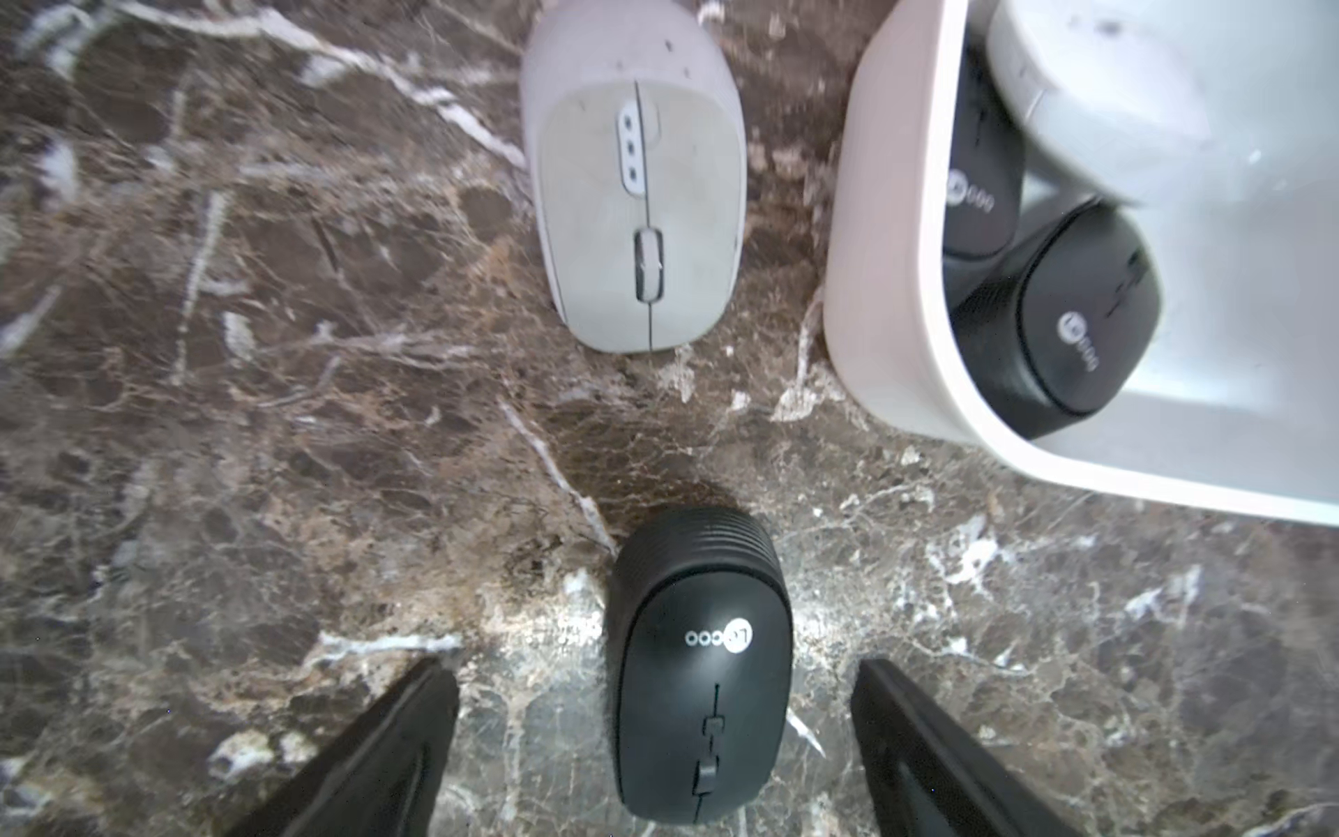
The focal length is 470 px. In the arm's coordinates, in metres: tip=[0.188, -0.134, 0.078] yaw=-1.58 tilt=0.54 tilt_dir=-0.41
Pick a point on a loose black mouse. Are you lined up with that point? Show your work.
Loose black mouse: pixel (698, 674)
Where the gripper would land: (620, 602)
Offset right in the picture ≈ 0.021 m
Offset up in the picture ≈ -0.019 m
Picture right, in the arm's axes = (cos(yaw), sin(yaw)) = (cos(-1.58), sin(-1.58)) = (-0.009, -1.000)
Picture up, in the arm's axes = (-sin(yaw), cos(yaw)) = (1.000, -0.009)
Move = offset right × picture right + offset up × picture up = 0.021 × (-0.009, -1.000) + (-0.019) × (1.000, -0.009) = (-0.019, -0.021) m
Goal = tip + move = (0.188, -0.134) + (-0.019, -0.021) = (0.169, -0.155) m
Distance to move = √((-0.019)² + (-0.021)²) = 0.028 m
Lined up (within 0.02 m)? 0.028 ≥ 0.02, so no
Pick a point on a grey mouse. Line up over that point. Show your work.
Grey mouse: pixel (638, 188)
Where the gripper would land: (620, 602)
Offset right in the picture ≈ 0.003 m
Offset up in the picture ≈ 0.108 m
Picture right, in the arm's axes = (cos(yaw), sin(yaw)) = (cos(-1.58), sin(-1.58)) = (-0.009, -1.000)
Picture up, in the arm's axes = (-sin(yaw), cos(yaw)) = (1.000, -0.009)
Move = offset right × picture right + offset up × picture up = 0.003 × (-0.009, -1.000) + 0.108 × (1.000, -0.009) = (0.108, -0.004) m
Goal = tip + move = (0.188, -0.134) + (0.108, -0.004) = (0.296, -0.138) m
Distance to move = √(0.108² + (-0.004)²) = 0.108 m
Lined up before the move (within 0.02 m)? 0.108 ≥ 0.02, so no
